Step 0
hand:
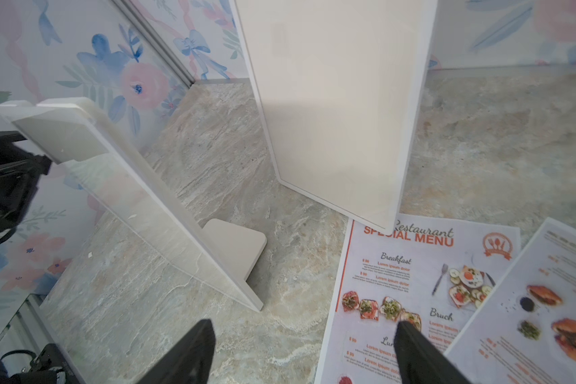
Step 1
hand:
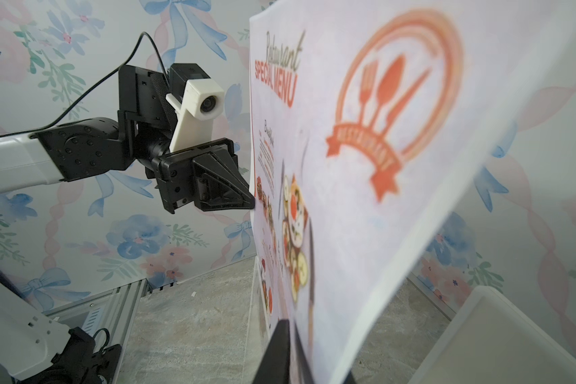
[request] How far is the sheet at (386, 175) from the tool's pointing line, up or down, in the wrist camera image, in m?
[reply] Estimate: 0.070 metres up.
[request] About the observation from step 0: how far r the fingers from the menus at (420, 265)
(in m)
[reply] The gap is 0.255 metres.
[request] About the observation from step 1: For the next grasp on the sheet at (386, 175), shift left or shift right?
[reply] Right, I think.
